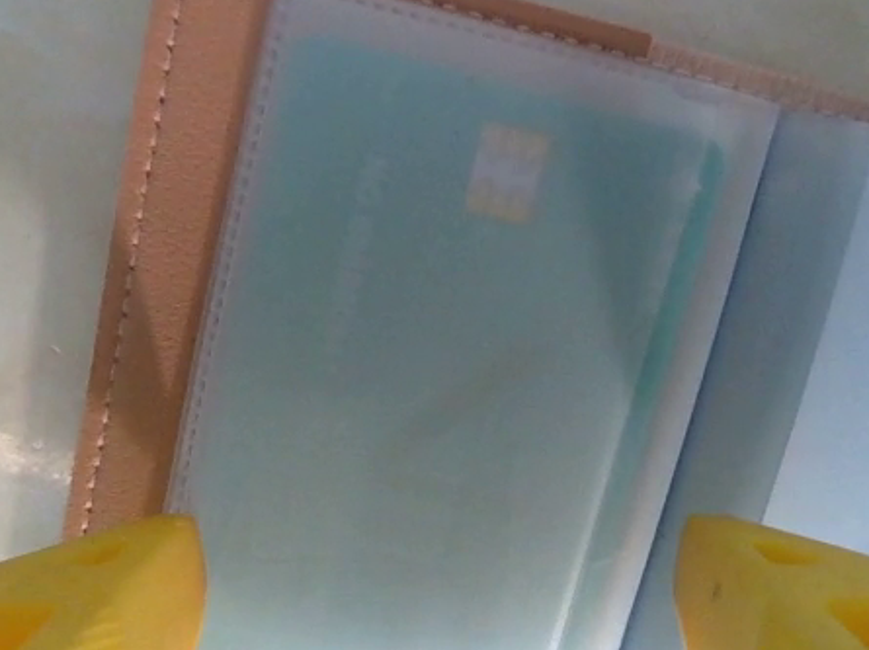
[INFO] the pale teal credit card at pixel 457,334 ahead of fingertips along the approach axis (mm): 13
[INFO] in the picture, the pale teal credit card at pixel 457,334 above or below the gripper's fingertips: above
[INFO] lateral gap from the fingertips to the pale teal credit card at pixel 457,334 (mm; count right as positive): 2
